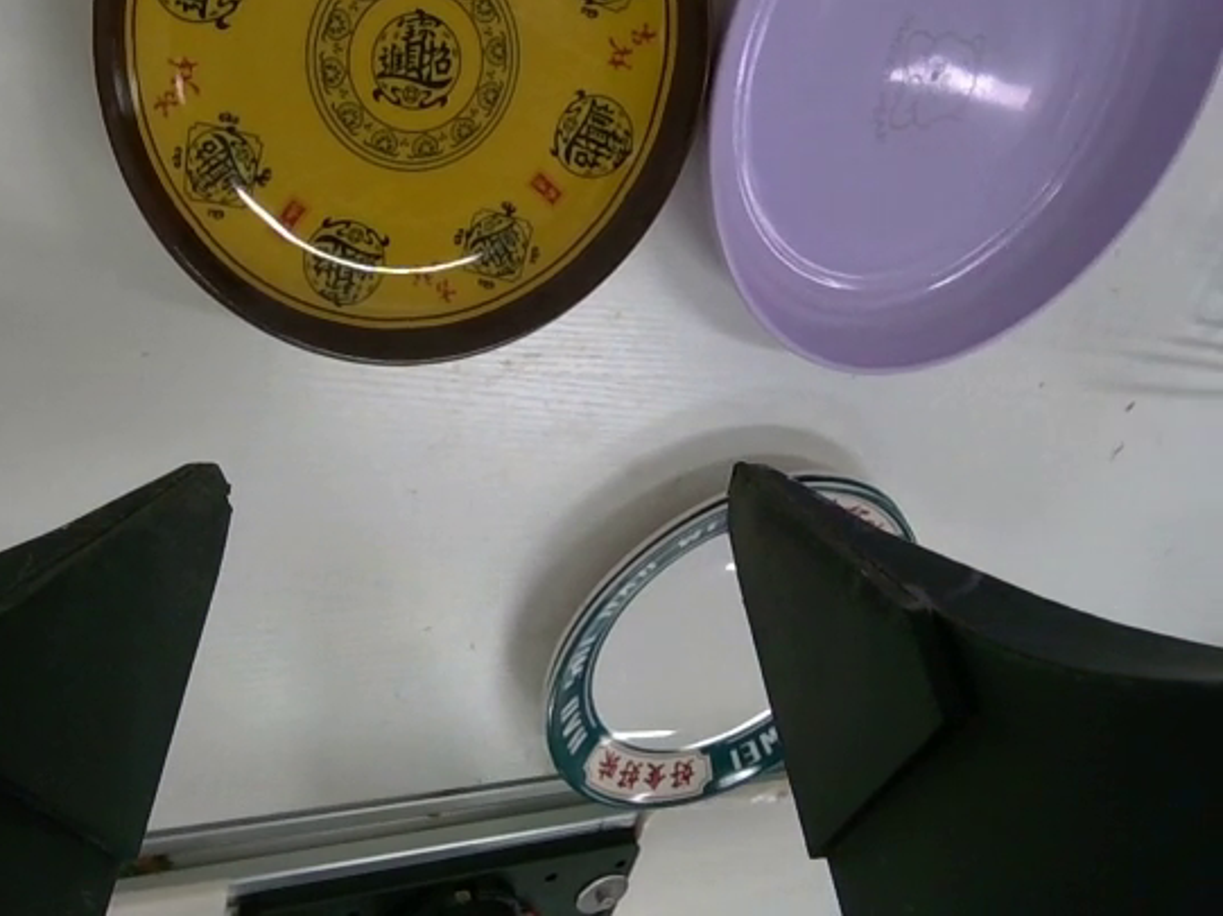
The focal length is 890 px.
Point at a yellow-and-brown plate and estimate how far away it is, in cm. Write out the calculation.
Position in the image: (401, 57)
Edges: (102, 96), (701, 96)
Span in the image = 701 - 102 = 599 px
True span ≈ 14.9 cm
Distance = focal length × true span / span in the image = 890 × 14.9 / 599 = 22.1 cm
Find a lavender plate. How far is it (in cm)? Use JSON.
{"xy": [975, 46], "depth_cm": 28.7}
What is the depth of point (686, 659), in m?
0.39
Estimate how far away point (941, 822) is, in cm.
7.6
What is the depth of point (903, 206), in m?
0.31
